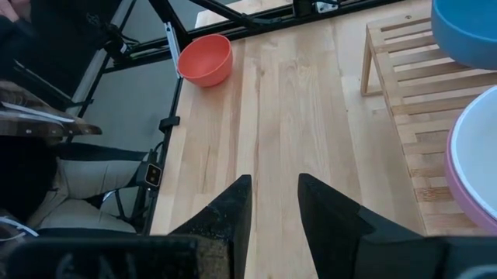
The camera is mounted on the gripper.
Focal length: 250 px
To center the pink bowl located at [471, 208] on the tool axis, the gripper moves 17 cm to the right and 7 cm down.
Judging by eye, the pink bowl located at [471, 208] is 20 cm from the camera.
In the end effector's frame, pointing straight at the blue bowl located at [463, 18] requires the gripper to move up.
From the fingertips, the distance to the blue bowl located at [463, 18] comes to 38 cm.
